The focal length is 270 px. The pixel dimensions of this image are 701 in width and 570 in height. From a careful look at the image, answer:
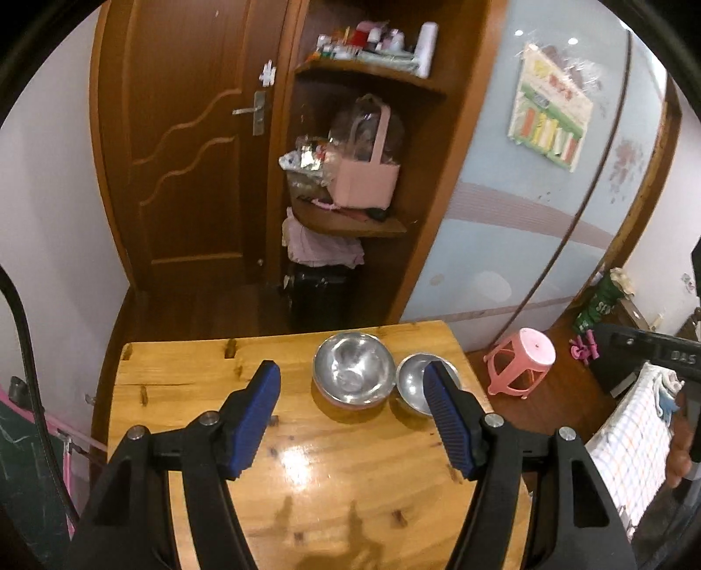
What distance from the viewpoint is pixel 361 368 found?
40.6 centimetres

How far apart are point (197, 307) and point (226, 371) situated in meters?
1.061

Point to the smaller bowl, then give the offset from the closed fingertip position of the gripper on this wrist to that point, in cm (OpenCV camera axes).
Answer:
[415,383], offset (10.7, 10.3, 27.5)

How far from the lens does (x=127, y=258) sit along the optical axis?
3.547 feet

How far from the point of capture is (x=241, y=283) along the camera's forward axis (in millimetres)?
1435

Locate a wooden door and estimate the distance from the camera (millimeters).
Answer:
(192, 144), 850 millimeters

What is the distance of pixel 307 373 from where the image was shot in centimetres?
42.7

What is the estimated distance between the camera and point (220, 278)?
1369mm

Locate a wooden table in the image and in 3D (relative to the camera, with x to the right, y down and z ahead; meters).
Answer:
(196,394), at (-0.240, 0.155, 0.356)

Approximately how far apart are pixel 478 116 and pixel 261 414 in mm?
654

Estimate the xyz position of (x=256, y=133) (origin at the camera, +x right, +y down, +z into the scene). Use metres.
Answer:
(-0.378, -0.664, 0.912)

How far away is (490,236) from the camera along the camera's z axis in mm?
766

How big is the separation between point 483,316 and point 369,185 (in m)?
0.808

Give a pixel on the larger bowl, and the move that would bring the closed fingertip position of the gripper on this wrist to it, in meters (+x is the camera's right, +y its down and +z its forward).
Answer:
[353, 372], offset (0.007, 0.082, 0.273)

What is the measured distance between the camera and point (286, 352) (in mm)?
448

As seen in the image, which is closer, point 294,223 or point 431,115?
point 431,115

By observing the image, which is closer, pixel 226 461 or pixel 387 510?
pixel 226 461

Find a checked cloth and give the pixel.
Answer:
(630, 443)

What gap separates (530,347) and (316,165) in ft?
4.060

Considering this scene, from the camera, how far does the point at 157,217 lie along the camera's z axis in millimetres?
1016

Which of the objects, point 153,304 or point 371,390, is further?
point 153,304

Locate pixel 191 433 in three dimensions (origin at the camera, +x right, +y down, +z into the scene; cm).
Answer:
(-4.8, 4.2, 6.4)
